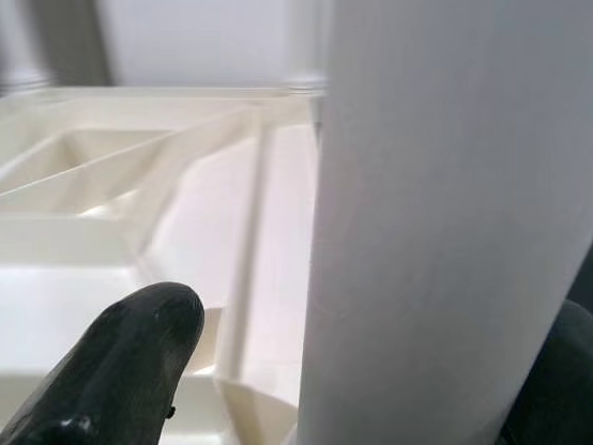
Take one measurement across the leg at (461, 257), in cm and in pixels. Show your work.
Real size ~ 3.6 cm
Endpoints: (313, 239), (576, 272)
Size in the image = sqrt((576 - 313)**2 + (272 - 239)**2) = 265 px
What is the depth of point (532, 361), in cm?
6.6
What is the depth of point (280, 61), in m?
0.465
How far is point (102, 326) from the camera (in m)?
0.071
